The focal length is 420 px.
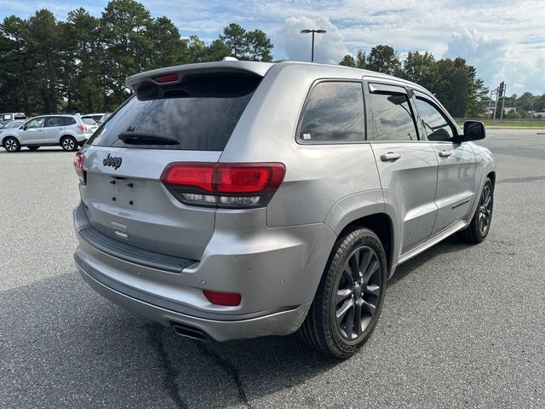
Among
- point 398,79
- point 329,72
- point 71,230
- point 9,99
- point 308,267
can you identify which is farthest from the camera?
point 9,99

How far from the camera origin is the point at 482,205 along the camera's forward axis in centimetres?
504

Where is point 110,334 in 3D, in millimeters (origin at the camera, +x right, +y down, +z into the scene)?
(-1177, 943, 3070)

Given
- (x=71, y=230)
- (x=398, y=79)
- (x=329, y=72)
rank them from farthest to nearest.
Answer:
(x=71, y=230)
(x=398, y=79)
(x=329, y=72)

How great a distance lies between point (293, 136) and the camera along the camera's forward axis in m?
2.30

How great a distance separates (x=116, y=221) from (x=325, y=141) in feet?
4.50

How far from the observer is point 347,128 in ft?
9.03

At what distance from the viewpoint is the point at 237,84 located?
7.79ft

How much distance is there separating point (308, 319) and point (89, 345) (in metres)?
1.56

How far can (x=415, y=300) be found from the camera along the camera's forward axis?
3600mm

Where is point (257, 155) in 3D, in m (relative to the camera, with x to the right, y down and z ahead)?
(-0.07, -0.24, 2.10)

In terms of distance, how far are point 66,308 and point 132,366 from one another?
1114 mm

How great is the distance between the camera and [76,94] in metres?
58.4

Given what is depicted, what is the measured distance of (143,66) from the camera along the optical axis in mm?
59531

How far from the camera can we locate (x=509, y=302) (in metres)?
3.55

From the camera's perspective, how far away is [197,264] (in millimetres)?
2162

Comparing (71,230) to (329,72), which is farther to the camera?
(71,230)

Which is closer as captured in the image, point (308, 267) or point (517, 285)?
point (308, 267)

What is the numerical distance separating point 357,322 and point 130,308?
4.69 feet

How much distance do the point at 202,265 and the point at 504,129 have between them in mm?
51525

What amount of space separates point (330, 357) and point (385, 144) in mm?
1501

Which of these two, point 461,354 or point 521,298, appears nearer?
point 461,354

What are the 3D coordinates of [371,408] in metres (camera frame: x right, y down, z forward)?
(0.54, 1.10, 2.29)
